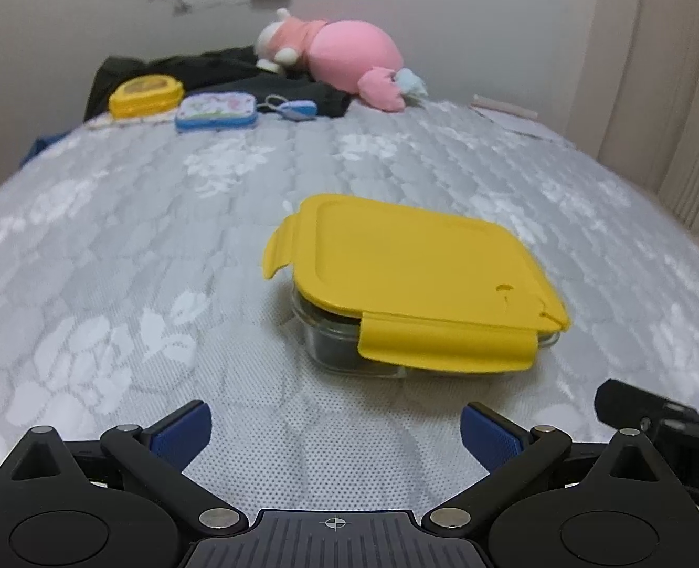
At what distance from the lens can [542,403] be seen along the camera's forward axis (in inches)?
10.31

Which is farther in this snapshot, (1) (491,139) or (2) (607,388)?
(1) (491,139)

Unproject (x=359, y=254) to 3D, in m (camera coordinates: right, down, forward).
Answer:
(0.007, -0.020, 0.259)

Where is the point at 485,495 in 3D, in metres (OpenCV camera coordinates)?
(0.027, 0.041, 0.066)

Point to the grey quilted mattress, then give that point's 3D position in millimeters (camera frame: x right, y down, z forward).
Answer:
(135,278), at (-186, -7, 306)

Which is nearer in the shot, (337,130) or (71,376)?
(71,376)

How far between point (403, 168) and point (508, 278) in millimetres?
363

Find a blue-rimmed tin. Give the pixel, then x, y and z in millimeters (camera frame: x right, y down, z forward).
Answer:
(215, 111), at (-238, -316, 636)

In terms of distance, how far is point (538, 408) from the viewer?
0.846 ft

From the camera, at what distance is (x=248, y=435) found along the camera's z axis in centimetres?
21.4

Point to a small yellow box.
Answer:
(144,94)

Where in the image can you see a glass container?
(334, 343)

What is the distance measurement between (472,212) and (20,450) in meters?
0.515

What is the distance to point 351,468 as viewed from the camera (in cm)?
20.8

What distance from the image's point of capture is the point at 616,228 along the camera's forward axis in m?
0.580

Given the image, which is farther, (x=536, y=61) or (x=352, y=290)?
(x=536, y=61)

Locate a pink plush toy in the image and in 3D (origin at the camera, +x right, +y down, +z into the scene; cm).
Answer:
(339, 57), at (-2.0, -57.5, 87.9)

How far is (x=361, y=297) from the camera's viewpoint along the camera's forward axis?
220mm

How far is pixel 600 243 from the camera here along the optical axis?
0.512 metres

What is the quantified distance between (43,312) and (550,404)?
1.367 ft

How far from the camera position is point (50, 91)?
1038 mm

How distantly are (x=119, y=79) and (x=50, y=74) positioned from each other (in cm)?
62.7
